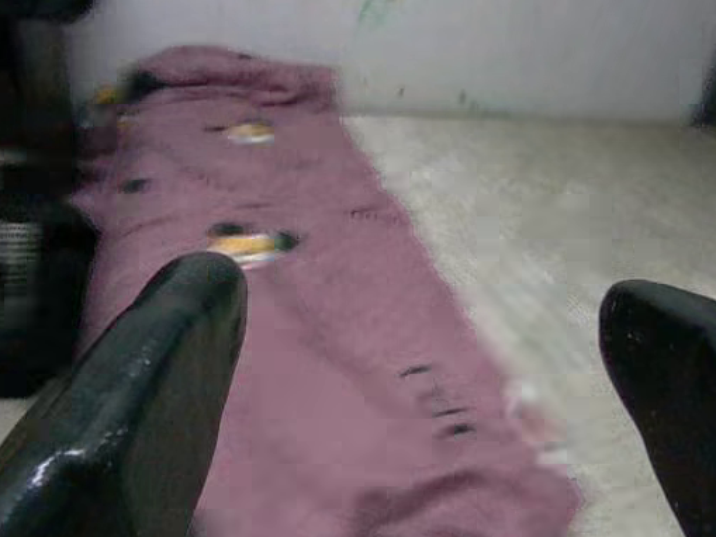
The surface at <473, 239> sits 0.972 meters from the camera.
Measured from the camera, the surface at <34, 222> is 1.016 meters away.
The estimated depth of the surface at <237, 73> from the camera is 1.327 meters.
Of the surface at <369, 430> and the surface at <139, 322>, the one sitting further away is the surface at <369, 430>.
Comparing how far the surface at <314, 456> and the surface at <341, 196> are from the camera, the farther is the surface at <341, 196>.
